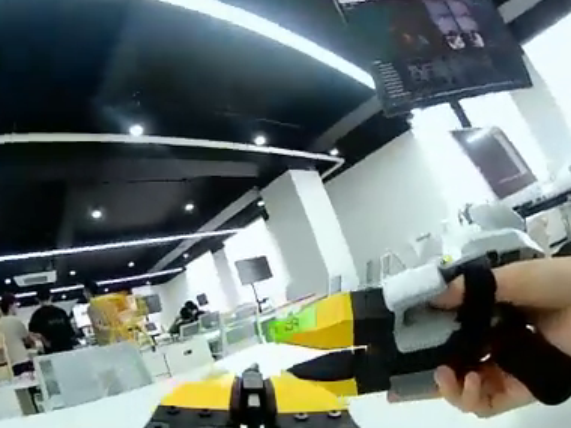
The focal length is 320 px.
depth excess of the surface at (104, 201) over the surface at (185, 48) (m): 1.7
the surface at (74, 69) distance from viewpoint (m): 1.9
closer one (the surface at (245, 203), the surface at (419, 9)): surface at (419, 9)
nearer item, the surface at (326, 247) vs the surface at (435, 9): surface at (435, 9)
